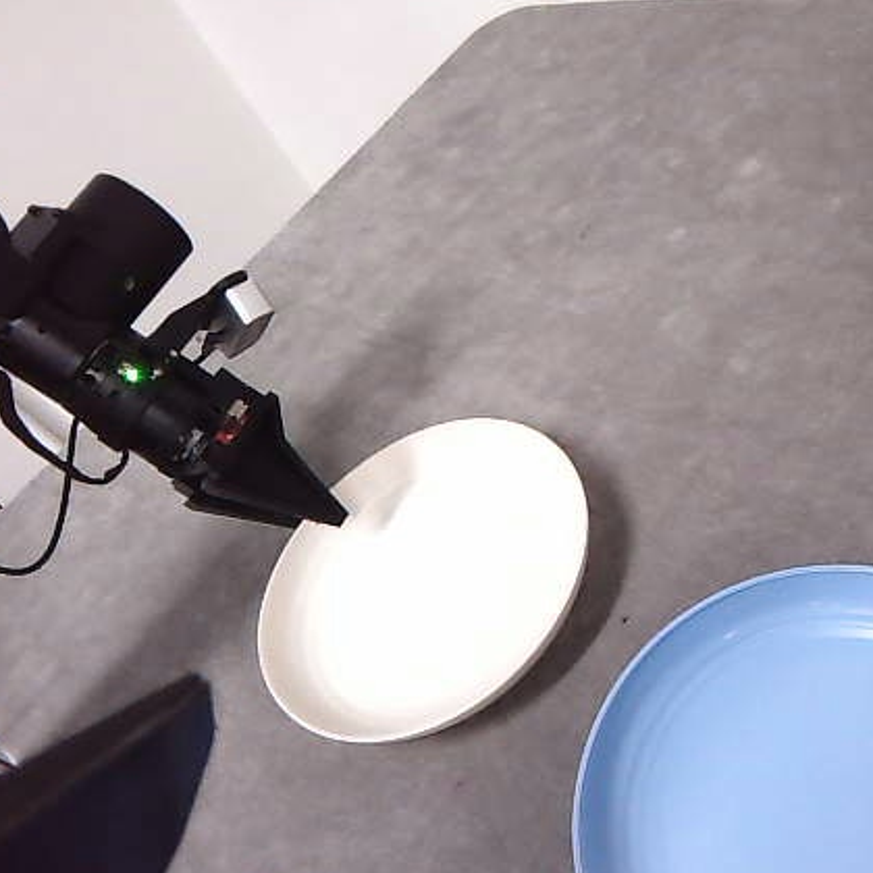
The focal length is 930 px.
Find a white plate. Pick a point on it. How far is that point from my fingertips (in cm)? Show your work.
Where the fingertips would meet: at (564, 702), depth ≈ 12.3 cm
White plate: at (429, 585), depth ≈ 51.5 cm
Forward = object depth − fingertip depth = 51.5 − 12.3 = 39.2 cm
Right of the fingertips ≈ -7.1 cm
Down from the fingertips ≈ 3.0 cm
Distance = √(forward² + right² + down²) = √(39.2² + (-7.1)² + 3.0²) = 40.0 cm
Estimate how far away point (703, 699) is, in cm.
40.3
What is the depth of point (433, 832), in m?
0.433
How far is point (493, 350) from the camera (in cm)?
62.9
